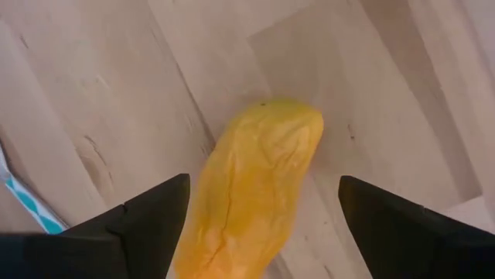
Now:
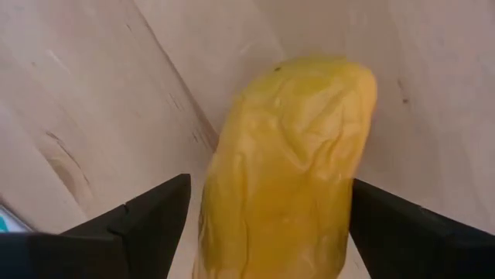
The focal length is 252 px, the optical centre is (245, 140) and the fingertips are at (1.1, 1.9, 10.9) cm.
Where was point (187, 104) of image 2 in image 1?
[198, 121]
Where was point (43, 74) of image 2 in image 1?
[91, 92]
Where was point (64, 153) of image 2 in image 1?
[95, 152]
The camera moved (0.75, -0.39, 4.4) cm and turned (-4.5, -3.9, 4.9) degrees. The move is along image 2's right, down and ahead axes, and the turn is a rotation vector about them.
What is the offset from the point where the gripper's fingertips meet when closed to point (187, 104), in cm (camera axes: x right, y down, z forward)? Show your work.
In image 1: (198, 121)
Lens distortion: small
Corrected for the turn = (198, 121) rotated by (4.5, 3.9, -4.9) degrees = (213, 105)
Disparity in x = 213 - 187 = 26 px
Pixels from centre = 213 - 245 = -32 px
Depth = (focal length · move right - pixels from centre · move ahead) / disparity = (252 · 0.75 - (-32) · 4.4) / 26 = (189 - (-140.8)) / 26 = 329.8 / 26 = 12.7 cm
Right of the camera = (x - centre x) · depth / focal length = (187 - 245) · 12.7 / 252 = -2.9 cm
Down from the camera = (y - centre y) · depth / focal length = (104 - 140) · 12.7 / 252 = -1.8 cm
From the fingertips = (right, down, depth) - fingertips = (-2.9, -1.8, 12.7) - (1.1, 1.9, 10.9) = (-4.0, -3.7, 1.8) cm
Between the fingers? no
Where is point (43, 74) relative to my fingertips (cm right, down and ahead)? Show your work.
In image 1: (91, 92)
Lens distortion: small
Corrected for the turn = (91, 92) rotated by (4.5, 3.9, -4.9) degrees = (107, 86)
Disparity in x = 107 - 43 = 64 px
Pixels from centre = 107 - 245 = -138 px
Depth = (focal length · move right - pixels from centre · move ahead) / disparity = (252 · 0.75 - (-138) · 4.4) / 64 = (189 - (-607.2)) / 64 = 796.2 / 64 = 12.4 cm
Right of the camera ≈ -10.1 cm
Down from the camera ≈ -3.3 cm
From the fingertips = (right, down, depth) - fingertips = (-10.1, -3.3, 12.4) - (1.1, 1.9, 10.9) = (-11.2, -5.2, 1.5) cm
Between the fingers? no
